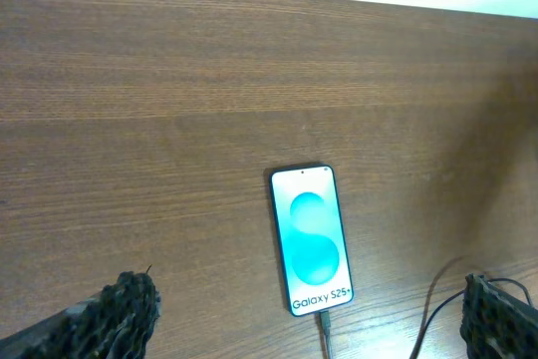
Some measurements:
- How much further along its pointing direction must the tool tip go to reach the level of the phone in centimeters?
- about 22.8 centimetres
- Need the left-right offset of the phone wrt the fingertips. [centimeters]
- left: 0.6 centimetres
